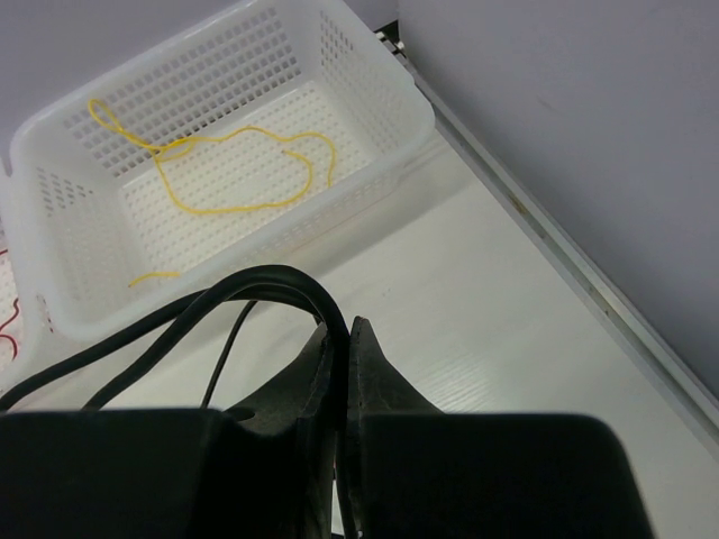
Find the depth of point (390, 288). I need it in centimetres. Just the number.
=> 41.6
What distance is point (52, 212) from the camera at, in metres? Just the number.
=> 0.402
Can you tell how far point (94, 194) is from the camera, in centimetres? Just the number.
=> 47.7
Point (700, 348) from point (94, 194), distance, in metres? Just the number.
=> 0.600
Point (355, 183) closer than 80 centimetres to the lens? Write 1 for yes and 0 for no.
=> 1
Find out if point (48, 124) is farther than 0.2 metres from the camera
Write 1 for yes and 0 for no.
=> 1
